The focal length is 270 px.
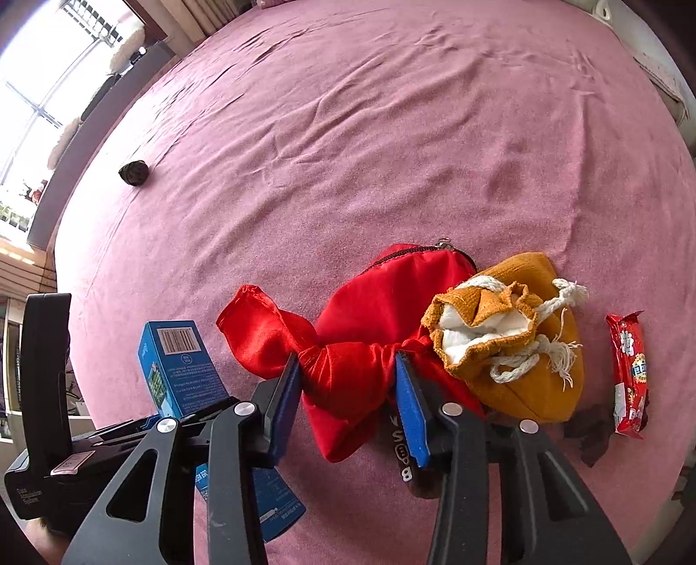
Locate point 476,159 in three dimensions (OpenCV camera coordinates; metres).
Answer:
(0.123, -0.125, 0.208)

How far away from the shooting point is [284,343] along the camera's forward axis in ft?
0.414

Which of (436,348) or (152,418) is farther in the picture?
(152,418)

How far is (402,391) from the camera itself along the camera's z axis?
97 mm

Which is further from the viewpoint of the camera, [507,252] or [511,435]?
[507,252]

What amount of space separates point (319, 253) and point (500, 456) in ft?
0.645

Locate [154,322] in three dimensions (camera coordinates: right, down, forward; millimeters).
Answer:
(-143, 22, 161)

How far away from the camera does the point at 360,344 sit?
0.123 m

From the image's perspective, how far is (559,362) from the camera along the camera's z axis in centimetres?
9.7

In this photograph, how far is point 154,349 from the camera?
0.491 feet

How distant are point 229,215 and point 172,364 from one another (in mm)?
178

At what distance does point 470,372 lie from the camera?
103mm

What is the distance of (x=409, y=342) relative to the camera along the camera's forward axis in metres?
0.124

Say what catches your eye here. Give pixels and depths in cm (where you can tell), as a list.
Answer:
- red snack wrapper (629,374)
- box (179,365): 15.6 cm
- mustard drawstring pouch (522,348): 9.7 cm
- red zip bag (361,330): 14.3 cm

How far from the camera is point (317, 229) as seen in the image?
231 mm

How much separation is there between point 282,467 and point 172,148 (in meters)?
0.532

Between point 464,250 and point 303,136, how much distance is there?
0.731ft

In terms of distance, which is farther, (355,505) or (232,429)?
(355,505)
